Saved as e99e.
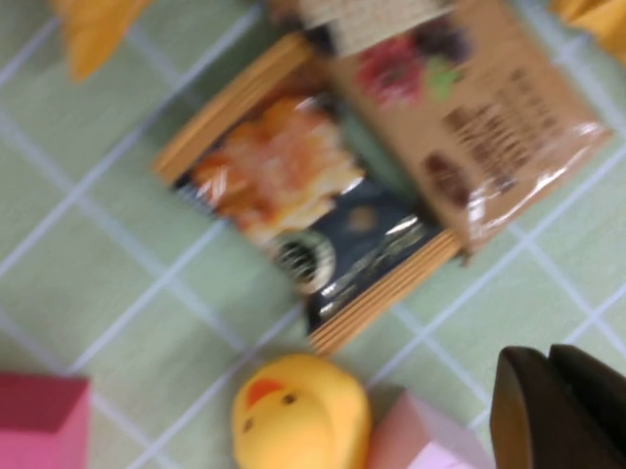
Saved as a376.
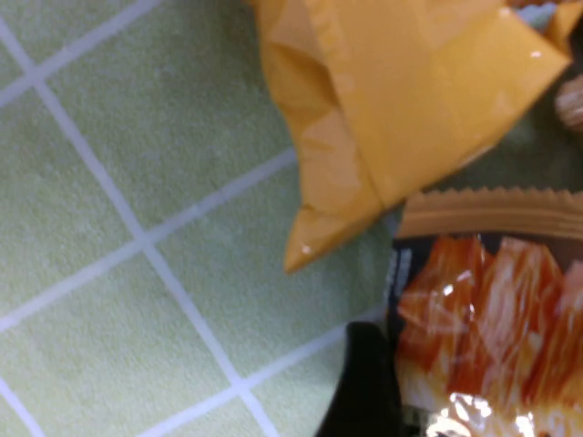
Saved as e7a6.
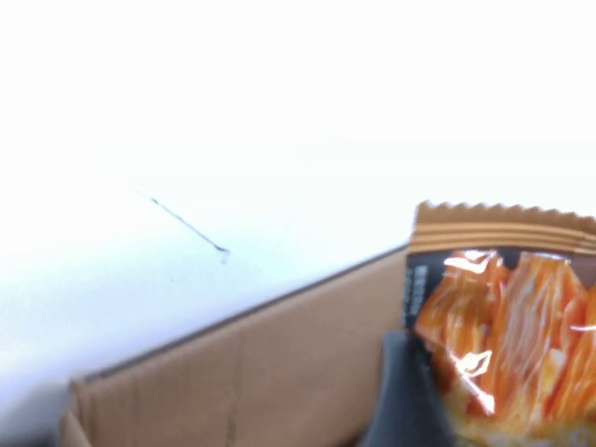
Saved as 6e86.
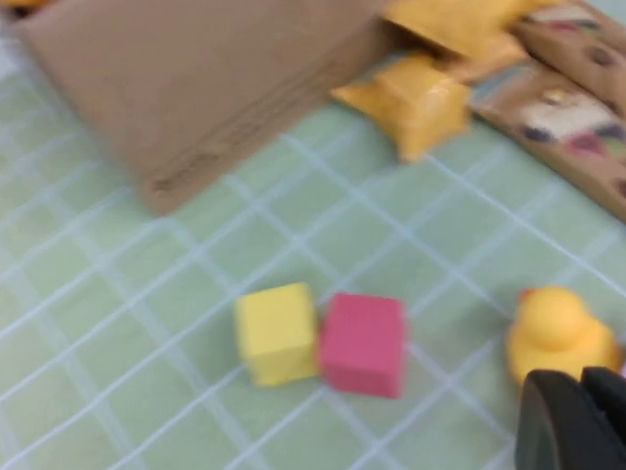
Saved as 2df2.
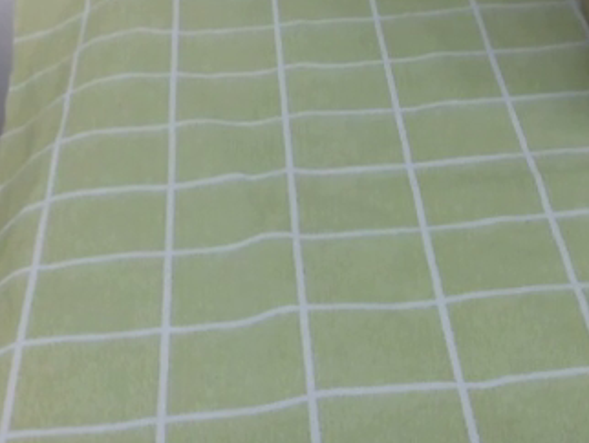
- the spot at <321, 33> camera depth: 56 cm
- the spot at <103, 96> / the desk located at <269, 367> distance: 20 cm
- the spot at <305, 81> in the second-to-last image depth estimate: 43 cm
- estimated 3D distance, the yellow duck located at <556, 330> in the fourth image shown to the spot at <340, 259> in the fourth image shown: 14 cm
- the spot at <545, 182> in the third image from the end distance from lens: 49 cm
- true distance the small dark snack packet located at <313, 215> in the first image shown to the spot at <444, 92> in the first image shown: 6 cm
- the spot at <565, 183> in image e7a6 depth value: 51 cm
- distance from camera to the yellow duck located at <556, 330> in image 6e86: 30 cm
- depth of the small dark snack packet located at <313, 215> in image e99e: 19 cm
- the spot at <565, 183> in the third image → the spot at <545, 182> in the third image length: 4 cm
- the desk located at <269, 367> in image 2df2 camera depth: 38 cm
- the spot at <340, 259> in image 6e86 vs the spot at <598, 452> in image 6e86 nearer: The spot at <598, 452> in image 6e86
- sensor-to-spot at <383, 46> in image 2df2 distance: 54 cm
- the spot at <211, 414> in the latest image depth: 37 cm
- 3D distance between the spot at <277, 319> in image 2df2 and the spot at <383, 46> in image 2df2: 19 cm
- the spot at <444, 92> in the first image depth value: 18 cm
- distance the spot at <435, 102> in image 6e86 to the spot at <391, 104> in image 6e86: 4 cm
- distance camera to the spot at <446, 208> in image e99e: 19 cm
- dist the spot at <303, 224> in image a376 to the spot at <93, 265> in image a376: 6 cm
